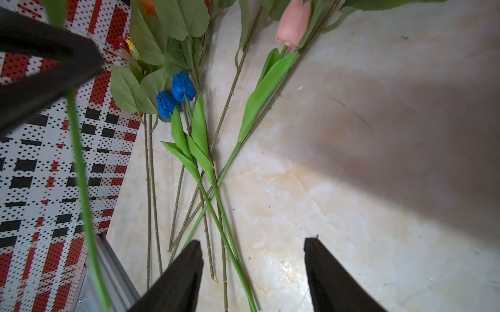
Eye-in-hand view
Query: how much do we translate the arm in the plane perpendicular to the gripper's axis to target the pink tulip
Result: 0.043 m right and 0.121 m up.
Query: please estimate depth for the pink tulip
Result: 0.187 m.
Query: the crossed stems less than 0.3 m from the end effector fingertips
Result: Yes.
